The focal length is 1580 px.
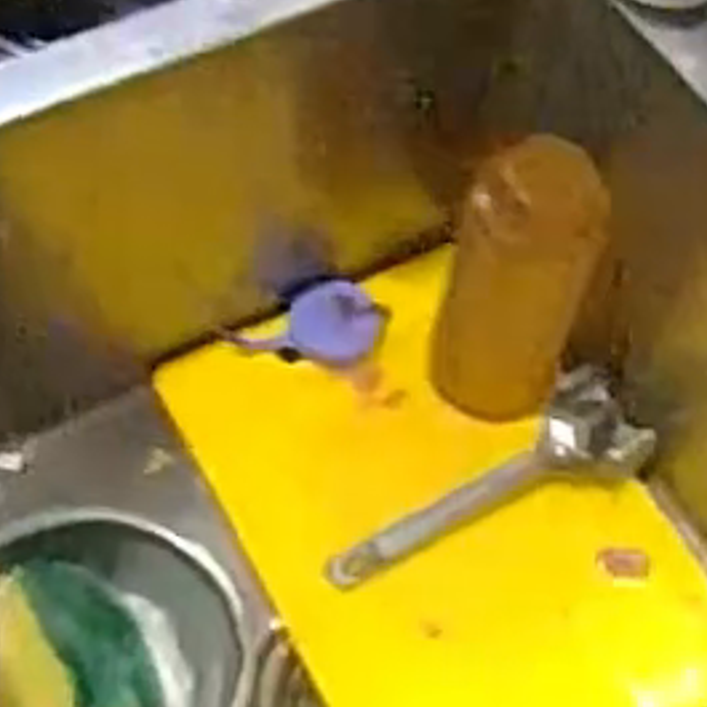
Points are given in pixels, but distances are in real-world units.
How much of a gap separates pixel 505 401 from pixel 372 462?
95 mm

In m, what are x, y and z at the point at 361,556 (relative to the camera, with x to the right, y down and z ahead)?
(0.005, 0.125, 1.001)

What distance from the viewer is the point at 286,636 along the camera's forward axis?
987mm

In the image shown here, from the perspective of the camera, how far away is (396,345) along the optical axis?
1.060m

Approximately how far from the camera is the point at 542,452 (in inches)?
40.02

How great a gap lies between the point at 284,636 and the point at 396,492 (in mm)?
114

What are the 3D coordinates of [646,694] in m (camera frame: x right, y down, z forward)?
(0.172, 0.199, 0.960)

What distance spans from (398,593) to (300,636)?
66 millimetres

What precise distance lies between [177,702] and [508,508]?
238 millimetres

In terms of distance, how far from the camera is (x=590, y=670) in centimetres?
96.4

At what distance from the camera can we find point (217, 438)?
1033mm

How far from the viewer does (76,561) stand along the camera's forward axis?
949 mm

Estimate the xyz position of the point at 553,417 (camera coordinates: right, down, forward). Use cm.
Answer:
(12.6, 3.9, 100.9)

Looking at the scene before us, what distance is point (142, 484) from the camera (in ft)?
3.327

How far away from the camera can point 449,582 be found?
99.4cm

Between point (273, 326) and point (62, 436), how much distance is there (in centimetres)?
15.5

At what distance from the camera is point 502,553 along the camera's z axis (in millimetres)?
1002
